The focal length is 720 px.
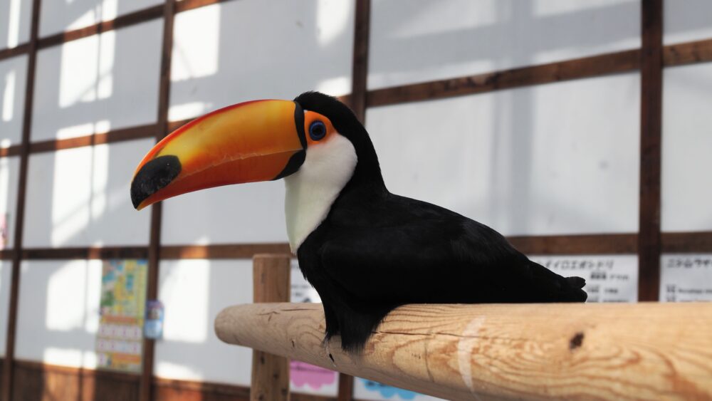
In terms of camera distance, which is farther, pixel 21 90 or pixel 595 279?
pixel 21 90

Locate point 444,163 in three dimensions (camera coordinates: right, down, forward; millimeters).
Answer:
(446, -186, 3613)

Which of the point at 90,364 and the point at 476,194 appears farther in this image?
the point at 90,364

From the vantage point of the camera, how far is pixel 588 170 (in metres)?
3.20

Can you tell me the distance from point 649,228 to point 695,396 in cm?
253

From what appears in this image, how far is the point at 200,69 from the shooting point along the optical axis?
15.5ft

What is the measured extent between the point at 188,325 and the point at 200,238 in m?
0.57

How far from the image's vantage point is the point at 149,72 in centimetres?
500

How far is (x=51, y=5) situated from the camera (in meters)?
5.79

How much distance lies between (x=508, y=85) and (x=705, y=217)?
106 centimetres

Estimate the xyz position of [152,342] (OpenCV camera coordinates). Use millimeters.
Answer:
(-1361, 949, 4812)

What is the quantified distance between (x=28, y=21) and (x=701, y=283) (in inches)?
215

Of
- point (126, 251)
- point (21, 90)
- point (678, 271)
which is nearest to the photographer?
point (678, 271)

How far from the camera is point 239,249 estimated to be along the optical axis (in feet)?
14.3

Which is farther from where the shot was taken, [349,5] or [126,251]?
[126,251]

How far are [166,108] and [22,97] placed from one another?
186 cm

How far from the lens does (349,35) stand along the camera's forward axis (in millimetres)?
3996

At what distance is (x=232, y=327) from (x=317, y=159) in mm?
786

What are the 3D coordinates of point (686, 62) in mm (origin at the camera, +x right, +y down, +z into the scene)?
(1360, -569, 2961)

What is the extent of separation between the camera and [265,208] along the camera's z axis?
169 inches

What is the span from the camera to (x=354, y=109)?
389 cm

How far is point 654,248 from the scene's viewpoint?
2977 mm

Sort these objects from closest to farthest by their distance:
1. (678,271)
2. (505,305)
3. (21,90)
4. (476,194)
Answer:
(505,305)
(678,271)
(476,194)
(21,90)
